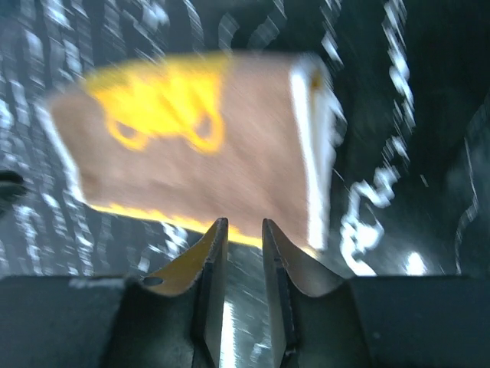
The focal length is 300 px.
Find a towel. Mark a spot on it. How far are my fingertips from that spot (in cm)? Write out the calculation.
Where the fingertips would meet: at (244, 226), depth ~ 14.9 cm
Towel: at (186, 141), depth ~ 22.8 cm
Forward = object depth - fingertip depth = 22.8 - 14.9 = 7.9 cm
Right of the fingertips ~ -4.5 cm
Down from the fingertips ~ -5.4 cm
Distance = sqrt(forward**2 + right**2 + down**2) = sqrt(7.9**2 + (-4.5)**2 + (-5.4)**2) = 10.6 cm
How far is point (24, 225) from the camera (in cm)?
44.8
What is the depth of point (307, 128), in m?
0.175
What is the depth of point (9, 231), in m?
0.480
